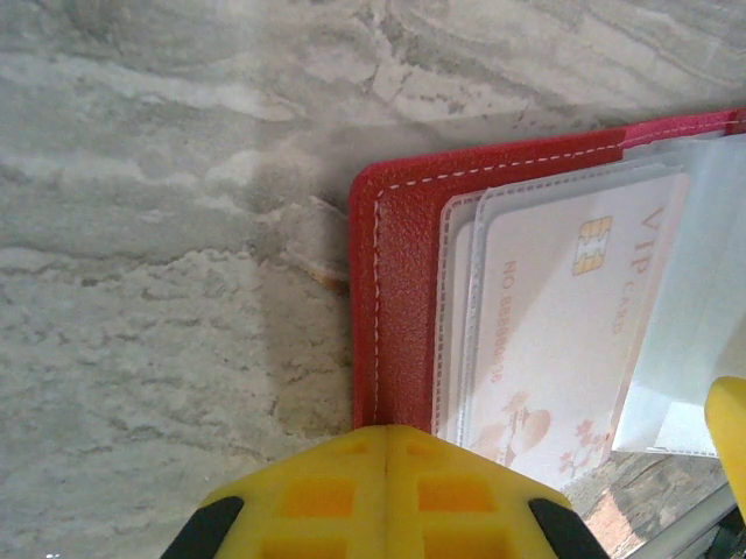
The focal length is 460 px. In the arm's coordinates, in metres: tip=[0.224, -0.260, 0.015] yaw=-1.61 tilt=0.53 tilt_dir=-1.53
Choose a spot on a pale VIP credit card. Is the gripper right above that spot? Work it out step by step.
Pale VIP credit card: pixel (560, 315)
Spot straight below the gripper: (375, 440)
Error right in the picture ≈ 0.039 m
Error up in the picture ≈ 0.024 m
Picture right, in the arm's axes = (cos(yaw), sin(yaw)) = (cos(-1.61), sin(-1.61)) = (-0.039, -0.999)
Picture up, in the arm's axes = (-sin(yaw), cos(yaw)) = (0.999, -0.039)
Move = error right × picture right + error up × picture up = 0.039 × (-0.039, -0.999) + 0.024 × (0.999, -0.039) = (0.022, -0.040) m
New position = tip + move = (0.224, -0.260) + (0.022, -0.040) = (0.246, -0.300) m
Distance to move = √(0.022² + (-0.040)²) = 0.046 m
Lined up (within 0.02 m)? 0.046 ≥ 0.02, so no
